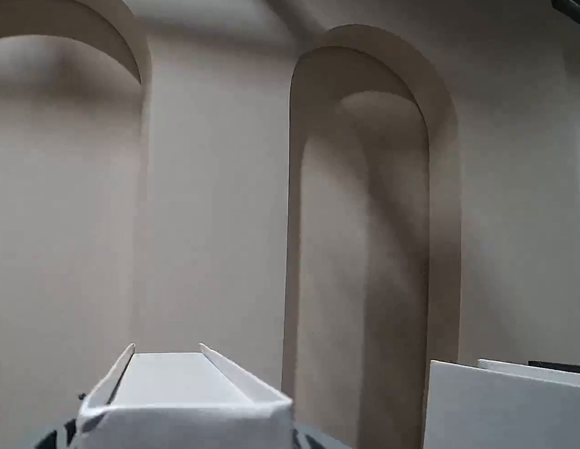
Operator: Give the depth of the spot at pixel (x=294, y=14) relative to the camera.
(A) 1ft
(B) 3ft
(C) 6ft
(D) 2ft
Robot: (C) 6ft
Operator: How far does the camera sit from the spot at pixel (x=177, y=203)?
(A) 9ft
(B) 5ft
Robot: (B) 5ft
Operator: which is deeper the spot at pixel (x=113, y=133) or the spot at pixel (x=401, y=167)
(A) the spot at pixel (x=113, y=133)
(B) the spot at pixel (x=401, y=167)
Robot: (B) the spot at pixel (x=401, y=167)
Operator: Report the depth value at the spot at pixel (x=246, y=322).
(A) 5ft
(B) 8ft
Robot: (A) 5ft
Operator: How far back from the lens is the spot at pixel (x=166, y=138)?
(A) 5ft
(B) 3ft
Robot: (A) 5ft
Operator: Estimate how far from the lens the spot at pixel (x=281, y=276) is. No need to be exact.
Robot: 5ft
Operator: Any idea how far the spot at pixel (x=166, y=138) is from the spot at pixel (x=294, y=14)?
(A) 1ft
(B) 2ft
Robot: (B) 2ft
